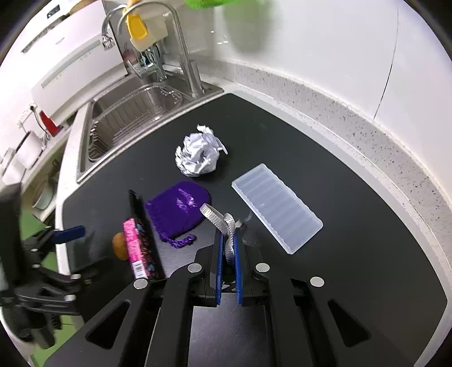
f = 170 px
Input: I'm about to grab the purple drawstring pouch. How wide is it in m?
Output: 0.077
Input: How far is it from the purple drawstring pouch located at [178, 210] over to the frosted ribbed plastic tray located at [277, 206] in m?
Output: 0.114
Input: the crumpled white paper ball broader than 0.027 m
Return a boolean.
Output: true
Input: Between the black mat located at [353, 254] and the crumpled white paper ball located at [199, 154], what's the distance in m?
Output: 0.214
